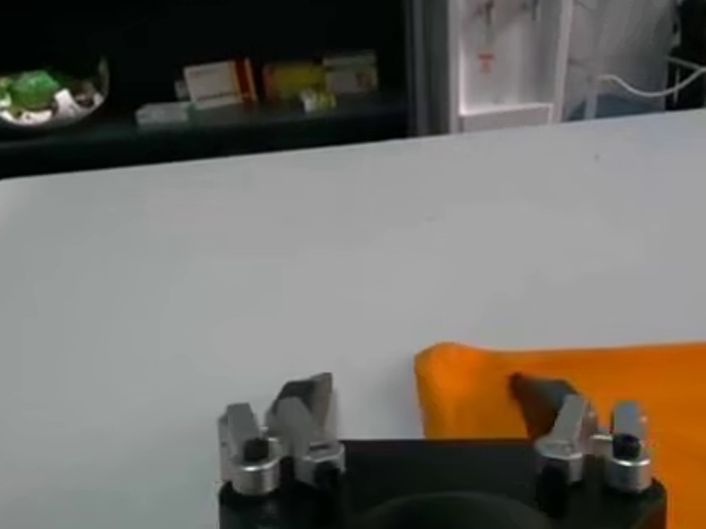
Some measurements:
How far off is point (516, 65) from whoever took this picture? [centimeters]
134.2 centimeters
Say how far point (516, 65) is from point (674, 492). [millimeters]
1328 millimeters
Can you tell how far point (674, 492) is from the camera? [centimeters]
17.8 centimeters
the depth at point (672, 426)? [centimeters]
19.9 centimeters
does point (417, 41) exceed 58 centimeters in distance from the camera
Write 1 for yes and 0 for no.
1
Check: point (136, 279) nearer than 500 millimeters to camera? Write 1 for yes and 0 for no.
1
